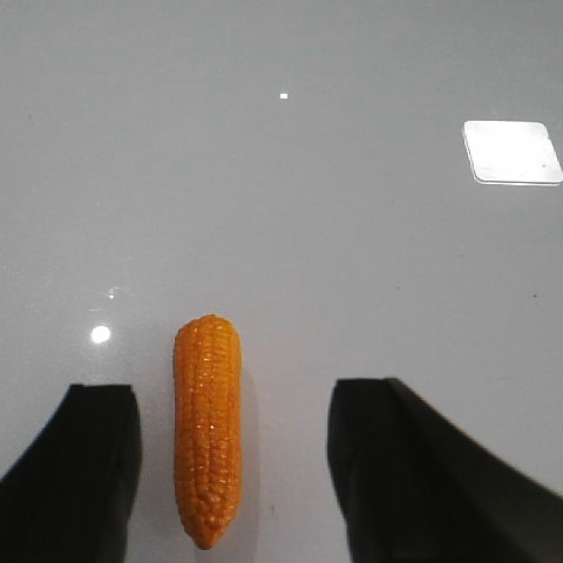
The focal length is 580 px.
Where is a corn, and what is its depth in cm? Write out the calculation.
Position in the image: (207, 345)
Edge pixels: (175, 431), (239, 431)
Apparent span = 239 - 175 = 64 px
Actual span: about 3.7 cm
Depth = focal length * actual span / apparent span = 580 * 3.7 / 64 = 33.5 cm
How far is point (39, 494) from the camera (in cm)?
8.3
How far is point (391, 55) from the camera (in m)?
0.604
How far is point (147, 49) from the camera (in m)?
0.618
